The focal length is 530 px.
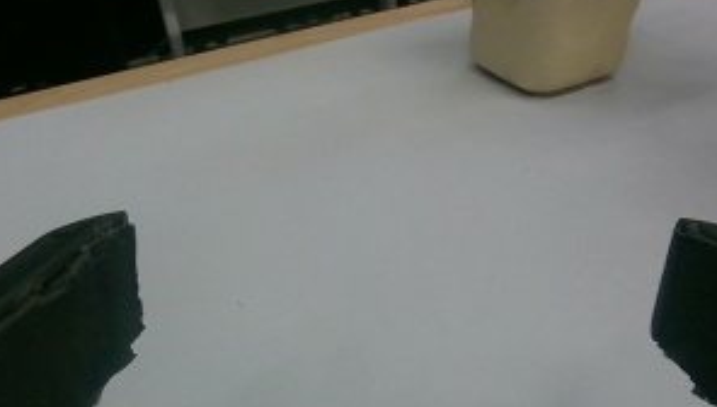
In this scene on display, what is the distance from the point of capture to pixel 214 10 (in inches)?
66.49

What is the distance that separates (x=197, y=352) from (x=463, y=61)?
29.5 centimetres

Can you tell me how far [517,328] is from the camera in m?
0.197

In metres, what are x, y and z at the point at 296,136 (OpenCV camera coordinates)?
(-0.038, -0.040, 0.320)

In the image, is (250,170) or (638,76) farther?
(638,76)

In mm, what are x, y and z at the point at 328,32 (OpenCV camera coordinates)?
(-29, -162, 504)

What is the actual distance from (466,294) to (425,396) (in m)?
0.050

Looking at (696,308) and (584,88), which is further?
(584,88)

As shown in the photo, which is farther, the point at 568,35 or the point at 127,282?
the point at 568,35

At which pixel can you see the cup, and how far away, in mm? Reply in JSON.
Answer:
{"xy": [555, 3], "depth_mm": 303}

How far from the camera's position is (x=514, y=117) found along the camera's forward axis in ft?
1.065

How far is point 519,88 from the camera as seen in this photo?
35.6cm

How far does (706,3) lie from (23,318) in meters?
0.566

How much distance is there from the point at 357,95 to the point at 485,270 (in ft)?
0.592

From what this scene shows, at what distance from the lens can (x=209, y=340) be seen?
0.198m

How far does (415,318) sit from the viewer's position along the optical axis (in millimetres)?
202

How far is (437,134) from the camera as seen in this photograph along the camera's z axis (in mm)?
313

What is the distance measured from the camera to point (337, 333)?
0.198m
